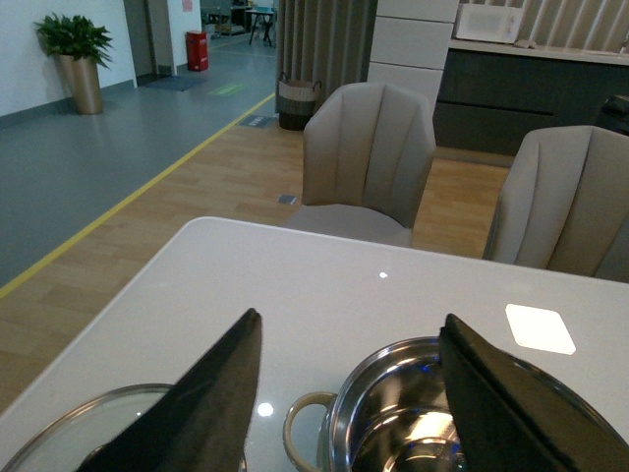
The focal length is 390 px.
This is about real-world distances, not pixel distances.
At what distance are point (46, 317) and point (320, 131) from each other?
1.345 m

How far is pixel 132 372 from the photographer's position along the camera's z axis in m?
0.499

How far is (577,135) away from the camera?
1.062 meters

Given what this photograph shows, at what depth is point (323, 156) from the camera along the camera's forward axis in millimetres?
1492

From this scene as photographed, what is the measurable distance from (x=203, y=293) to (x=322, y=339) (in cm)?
21.2

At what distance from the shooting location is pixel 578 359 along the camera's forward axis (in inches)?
22.19

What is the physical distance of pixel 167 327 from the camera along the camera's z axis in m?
0.569

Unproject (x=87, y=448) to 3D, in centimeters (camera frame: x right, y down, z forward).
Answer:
(-23.8, 21.9, 41.0)

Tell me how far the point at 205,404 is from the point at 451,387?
5.8 centimetres

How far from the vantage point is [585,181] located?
1.072m

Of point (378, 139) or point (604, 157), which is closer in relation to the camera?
point (604, 157)

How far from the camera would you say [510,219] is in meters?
1.060

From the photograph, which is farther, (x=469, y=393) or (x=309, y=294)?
(x=309, y=294)

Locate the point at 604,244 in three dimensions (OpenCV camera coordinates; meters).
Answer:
(0.822, 0.008, 1.097)

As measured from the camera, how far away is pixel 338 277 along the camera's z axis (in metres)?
0.691

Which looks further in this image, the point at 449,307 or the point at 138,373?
the point at 449,307

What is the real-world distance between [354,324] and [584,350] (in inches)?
13.54
